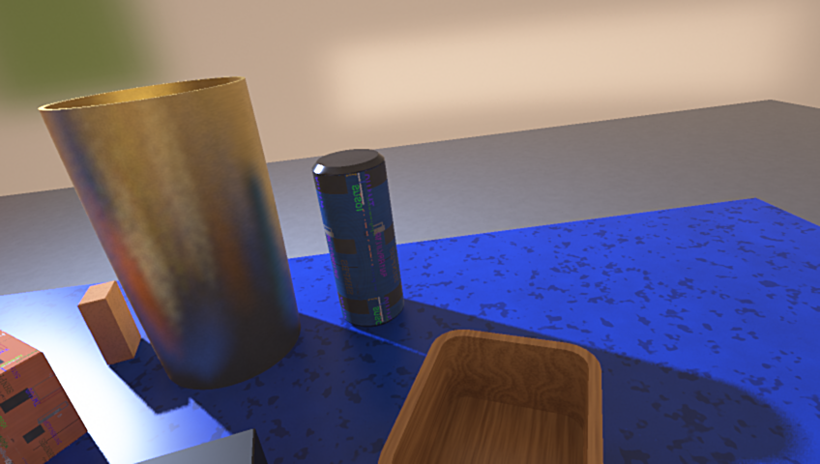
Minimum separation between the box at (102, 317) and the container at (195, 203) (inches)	1.0 in
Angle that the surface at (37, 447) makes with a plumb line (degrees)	0 degrees
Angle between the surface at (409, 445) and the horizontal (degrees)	90 degrees
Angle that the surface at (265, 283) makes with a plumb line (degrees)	2 degrees
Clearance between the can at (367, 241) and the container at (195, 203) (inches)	1.2 in
